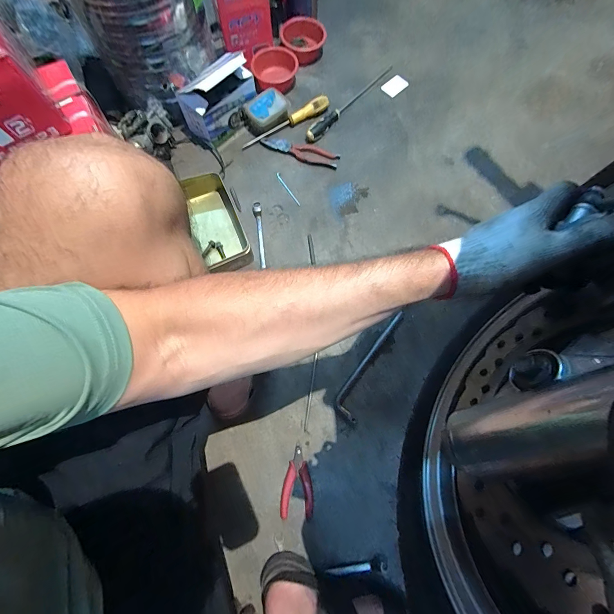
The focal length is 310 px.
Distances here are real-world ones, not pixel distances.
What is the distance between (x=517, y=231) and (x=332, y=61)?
0.92 meters

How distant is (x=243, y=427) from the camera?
610mm

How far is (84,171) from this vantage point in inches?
7.72

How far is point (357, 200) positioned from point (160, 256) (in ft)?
1.95

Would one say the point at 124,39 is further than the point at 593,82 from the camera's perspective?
No

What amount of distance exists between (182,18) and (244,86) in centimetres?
16.2

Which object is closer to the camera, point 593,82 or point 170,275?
point 170,275

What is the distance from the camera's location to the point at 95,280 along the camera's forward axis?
219 millimetres

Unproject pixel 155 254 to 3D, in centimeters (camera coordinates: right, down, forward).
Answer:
(-11.7, -4.1, 24.1)

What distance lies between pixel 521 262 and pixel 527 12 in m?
1.27

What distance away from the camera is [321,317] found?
0.25 metres

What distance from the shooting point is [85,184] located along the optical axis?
0.20 meters

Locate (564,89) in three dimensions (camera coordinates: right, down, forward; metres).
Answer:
(0.741, -0.625, 0.898)

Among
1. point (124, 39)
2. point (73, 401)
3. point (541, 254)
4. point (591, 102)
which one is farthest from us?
point (591, 102)

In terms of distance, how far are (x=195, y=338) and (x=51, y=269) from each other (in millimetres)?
102

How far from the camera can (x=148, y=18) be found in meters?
0.60

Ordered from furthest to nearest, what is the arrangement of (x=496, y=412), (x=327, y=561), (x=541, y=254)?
1. (x=327, y=561)
2. (x=541, y=254)
3. (x=496, y=412)

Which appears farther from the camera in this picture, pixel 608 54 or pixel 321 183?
pixel 608 54

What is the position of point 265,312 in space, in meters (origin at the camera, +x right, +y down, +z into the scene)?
(-0.032, 0.005, 0.237)

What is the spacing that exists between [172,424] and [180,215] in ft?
0.71

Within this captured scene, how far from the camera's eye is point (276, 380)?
629mm

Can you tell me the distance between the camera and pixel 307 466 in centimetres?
59.1

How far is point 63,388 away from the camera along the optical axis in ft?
0.57
